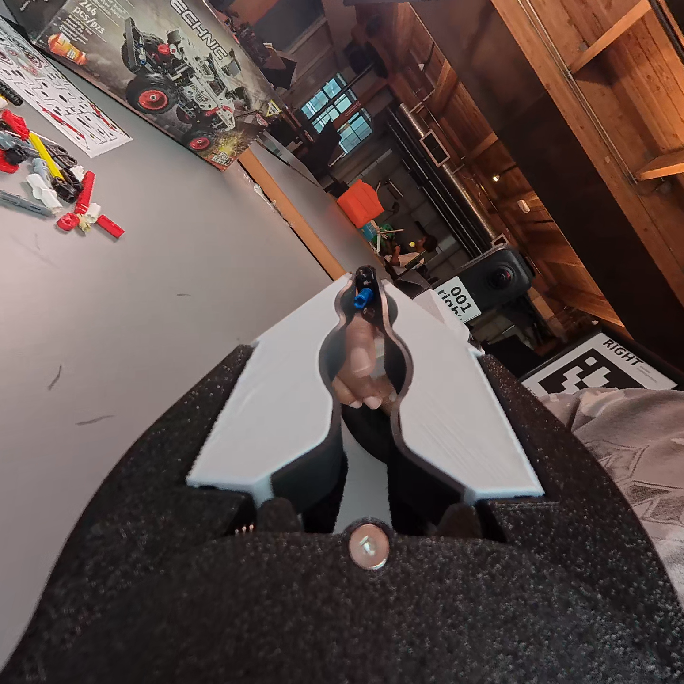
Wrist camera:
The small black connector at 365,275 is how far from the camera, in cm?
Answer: 13.7 cm
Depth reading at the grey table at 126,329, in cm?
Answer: 21.2 cm
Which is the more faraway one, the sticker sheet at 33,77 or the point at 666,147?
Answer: The point at 666,147
